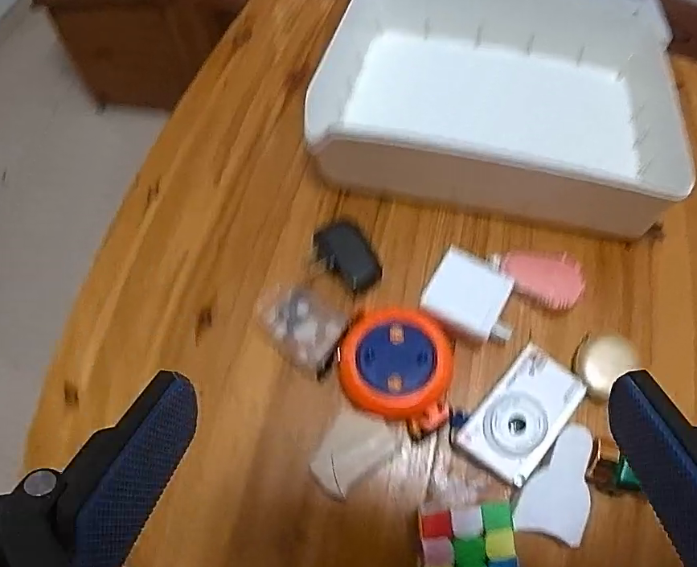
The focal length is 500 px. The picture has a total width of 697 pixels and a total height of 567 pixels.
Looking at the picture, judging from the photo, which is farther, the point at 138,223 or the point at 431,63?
the point at 431,63

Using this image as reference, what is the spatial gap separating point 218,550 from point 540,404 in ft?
0.810

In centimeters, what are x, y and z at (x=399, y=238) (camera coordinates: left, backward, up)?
(-4.1, -39.7, 3.6)

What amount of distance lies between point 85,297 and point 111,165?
1076mm

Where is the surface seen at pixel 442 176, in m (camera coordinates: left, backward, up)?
(-0.071, -0.362, 0.080)

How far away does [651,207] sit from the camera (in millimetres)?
323

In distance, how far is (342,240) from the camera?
37.2 centimetres

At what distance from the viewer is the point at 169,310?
385 millimetres

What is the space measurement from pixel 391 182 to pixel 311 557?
0.948 ft

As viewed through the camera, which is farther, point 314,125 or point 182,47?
point 182,47

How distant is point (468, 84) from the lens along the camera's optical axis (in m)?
0.463

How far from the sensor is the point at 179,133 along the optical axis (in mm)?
466

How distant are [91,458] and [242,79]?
1.595 ft

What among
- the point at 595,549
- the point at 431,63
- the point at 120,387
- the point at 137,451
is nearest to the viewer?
the point at 137,451

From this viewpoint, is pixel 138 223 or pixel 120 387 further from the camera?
pixel 138 223

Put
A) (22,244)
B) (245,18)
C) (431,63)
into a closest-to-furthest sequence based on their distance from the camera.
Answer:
1. (431,63)
2. (245,18)
3. (22,244)

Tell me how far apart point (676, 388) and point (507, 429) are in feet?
0.502

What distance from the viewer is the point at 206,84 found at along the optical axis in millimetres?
494

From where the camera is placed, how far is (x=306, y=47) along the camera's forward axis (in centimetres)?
50.8

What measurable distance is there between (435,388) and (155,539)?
23.3 cm

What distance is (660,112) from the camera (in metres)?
0.363

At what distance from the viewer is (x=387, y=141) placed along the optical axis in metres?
0.339

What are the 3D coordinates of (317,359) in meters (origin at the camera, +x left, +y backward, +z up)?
(0.023, -0.353, -0.054)
